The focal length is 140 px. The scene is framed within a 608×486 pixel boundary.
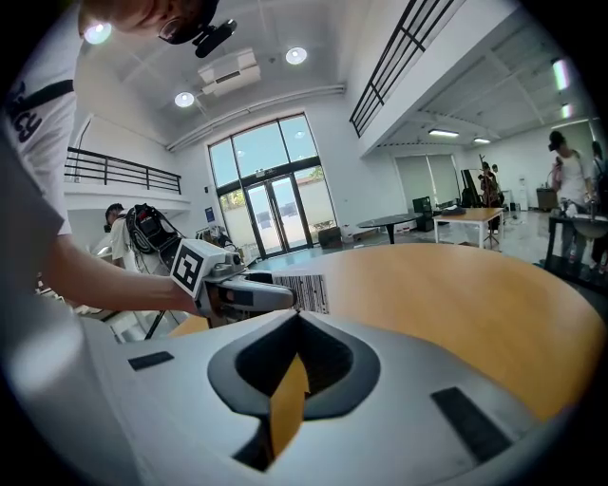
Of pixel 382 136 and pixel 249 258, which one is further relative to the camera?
pixel 249 258

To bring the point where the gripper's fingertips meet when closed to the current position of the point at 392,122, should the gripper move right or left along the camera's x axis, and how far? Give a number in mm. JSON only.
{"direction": "right", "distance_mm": 1704}

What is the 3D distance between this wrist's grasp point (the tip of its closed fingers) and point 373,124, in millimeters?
3897

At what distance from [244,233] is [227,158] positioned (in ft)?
8.355

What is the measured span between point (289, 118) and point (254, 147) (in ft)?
4.898

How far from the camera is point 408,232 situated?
3.575 metres

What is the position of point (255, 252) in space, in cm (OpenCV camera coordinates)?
(-145.0, 29.4, 445.0)

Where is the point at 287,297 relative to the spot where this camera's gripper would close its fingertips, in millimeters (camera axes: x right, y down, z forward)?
(-9, 12, 59)

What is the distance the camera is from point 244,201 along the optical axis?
4200 millimetres

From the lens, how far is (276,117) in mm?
3628

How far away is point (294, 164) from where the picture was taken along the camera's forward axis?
3.968 m

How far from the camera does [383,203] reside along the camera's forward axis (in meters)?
3.835

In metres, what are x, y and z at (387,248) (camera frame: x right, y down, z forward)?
(0.367, 0.019, 0.553)

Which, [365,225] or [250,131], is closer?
[365,225]

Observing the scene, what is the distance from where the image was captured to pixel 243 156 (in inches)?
155.57

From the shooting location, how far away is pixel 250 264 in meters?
4.065

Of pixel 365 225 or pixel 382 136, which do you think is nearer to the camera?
pixel 365 225

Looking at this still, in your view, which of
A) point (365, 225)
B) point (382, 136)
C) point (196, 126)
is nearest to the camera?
point (365, 225)

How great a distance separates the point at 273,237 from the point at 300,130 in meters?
3.516

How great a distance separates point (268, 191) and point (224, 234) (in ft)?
6.081

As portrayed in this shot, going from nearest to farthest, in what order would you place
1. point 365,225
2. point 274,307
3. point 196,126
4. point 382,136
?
point 274,307 < point 365,225 < point 382,136 < point 196,126

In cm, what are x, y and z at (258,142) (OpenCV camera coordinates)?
(-131.2, -319.2, 388.4)

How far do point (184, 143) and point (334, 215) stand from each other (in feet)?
18.138

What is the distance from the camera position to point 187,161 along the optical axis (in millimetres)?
3747

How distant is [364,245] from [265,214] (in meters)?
2.939

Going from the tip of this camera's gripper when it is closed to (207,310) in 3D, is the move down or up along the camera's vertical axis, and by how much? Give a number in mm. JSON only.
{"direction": "down", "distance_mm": 40}

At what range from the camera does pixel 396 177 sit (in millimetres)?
3686
